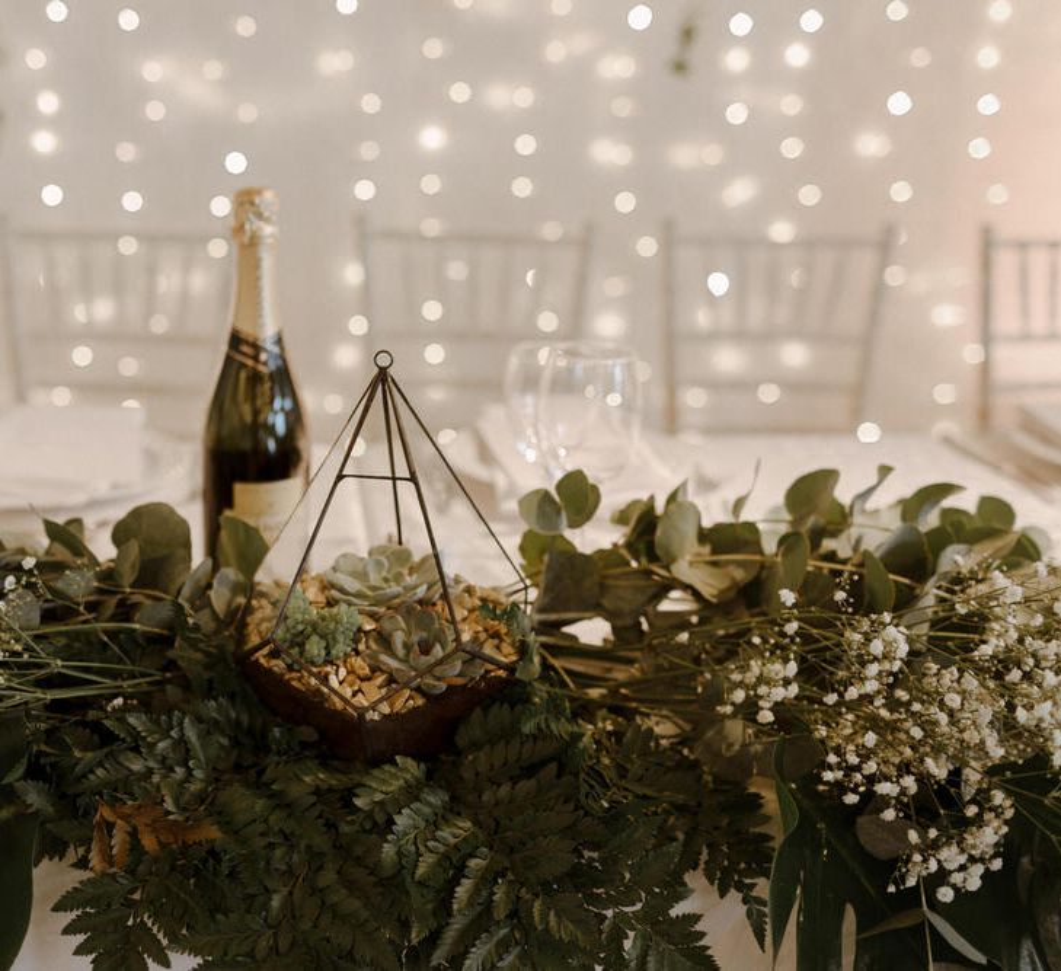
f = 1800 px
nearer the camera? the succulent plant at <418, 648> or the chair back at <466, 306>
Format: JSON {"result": "succulent plant"}
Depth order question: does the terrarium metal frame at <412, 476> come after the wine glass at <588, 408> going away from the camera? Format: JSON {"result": false}
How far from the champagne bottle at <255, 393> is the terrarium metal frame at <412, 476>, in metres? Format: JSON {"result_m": 0.43}
